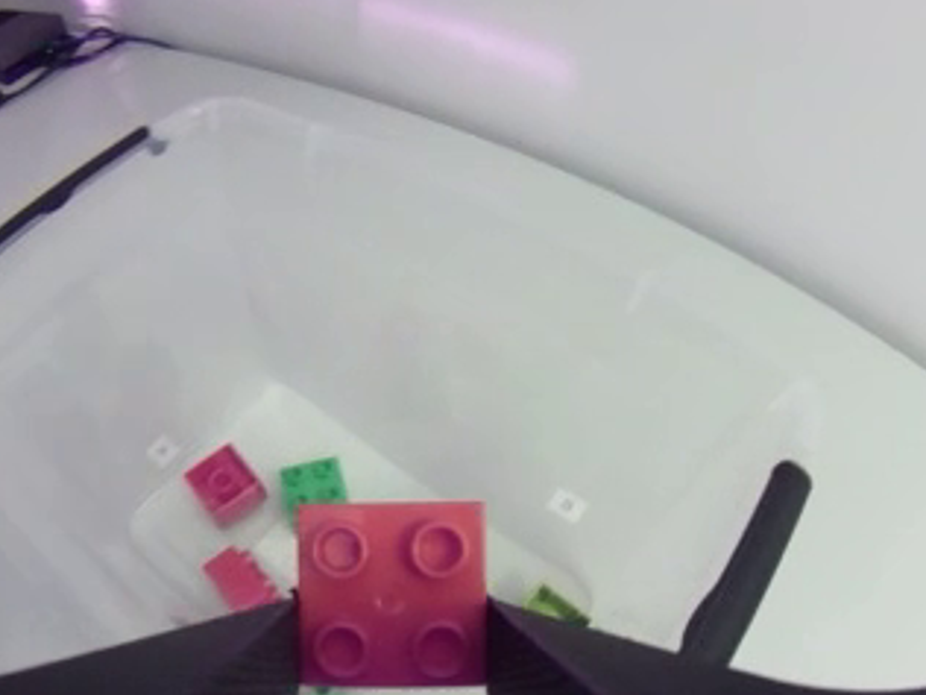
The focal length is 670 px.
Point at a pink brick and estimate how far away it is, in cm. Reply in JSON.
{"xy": [391, 558], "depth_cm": 10.3}
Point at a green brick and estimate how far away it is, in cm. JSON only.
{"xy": [306, 479], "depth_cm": 33.9}
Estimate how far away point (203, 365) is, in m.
0.349
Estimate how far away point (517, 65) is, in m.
0.468
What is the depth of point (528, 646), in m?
0.077
